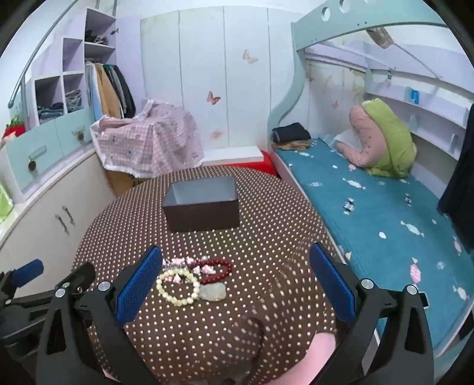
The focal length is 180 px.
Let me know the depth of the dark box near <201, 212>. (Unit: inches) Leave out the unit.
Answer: 13.0
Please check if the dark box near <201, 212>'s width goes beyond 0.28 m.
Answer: No
